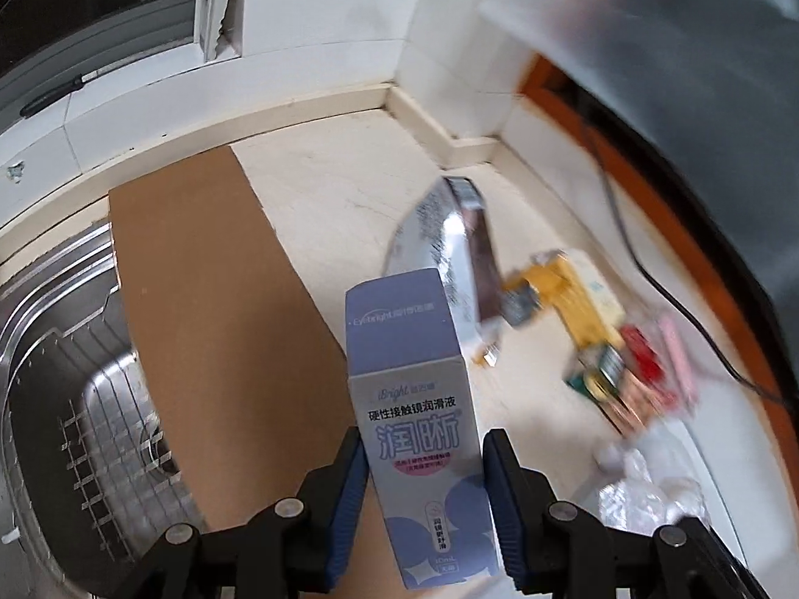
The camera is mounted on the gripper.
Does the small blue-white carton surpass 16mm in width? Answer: Yes.
